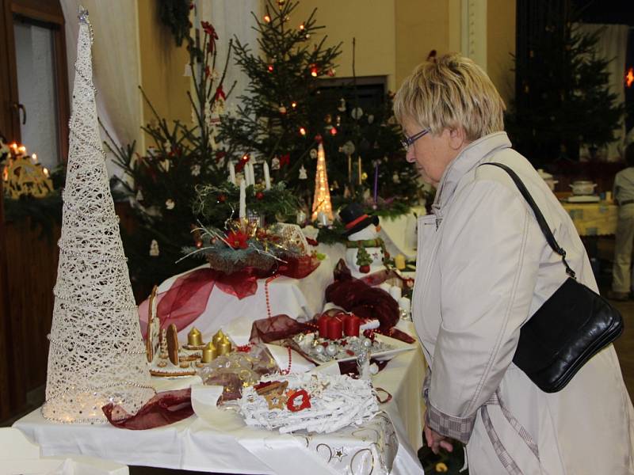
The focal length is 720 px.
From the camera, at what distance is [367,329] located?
2.54m

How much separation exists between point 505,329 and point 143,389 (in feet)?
3.22

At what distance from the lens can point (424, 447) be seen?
266 centimetres

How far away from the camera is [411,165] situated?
7.06 meters

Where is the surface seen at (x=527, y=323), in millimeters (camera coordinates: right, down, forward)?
(419, 171, 1439)

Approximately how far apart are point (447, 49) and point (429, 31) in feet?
1.00

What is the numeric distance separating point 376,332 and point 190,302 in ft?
2.36

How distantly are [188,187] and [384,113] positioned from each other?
3259 mm

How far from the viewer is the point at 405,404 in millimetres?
2201

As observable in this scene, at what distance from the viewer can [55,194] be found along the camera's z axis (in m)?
4.40

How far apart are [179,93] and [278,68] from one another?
2.96ft

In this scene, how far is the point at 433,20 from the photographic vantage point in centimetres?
877

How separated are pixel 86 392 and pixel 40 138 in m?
3.71

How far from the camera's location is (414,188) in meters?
6.87

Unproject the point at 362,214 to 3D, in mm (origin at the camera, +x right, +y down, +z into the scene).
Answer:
(231, -114, 3662)

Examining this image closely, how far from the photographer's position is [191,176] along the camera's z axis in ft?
14.2

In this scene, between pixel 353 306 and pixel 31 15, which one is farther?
pixel 31 15

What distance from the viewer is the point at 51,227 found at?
433cm

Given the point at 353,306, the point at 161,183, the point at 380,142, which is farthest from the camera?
the point at 380,142

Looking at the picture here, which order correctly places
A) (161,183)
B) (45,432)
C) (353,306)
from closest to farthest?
1. (45,432)
2. (353,306)
3. (161,183)

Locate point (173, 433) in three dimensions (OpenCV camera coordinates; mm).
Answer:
(-354, 486, 1790)

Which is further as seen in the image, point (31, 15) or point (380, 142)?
point (380, 142)

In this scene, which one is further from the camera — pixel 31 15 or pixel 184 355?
pixel 31 15
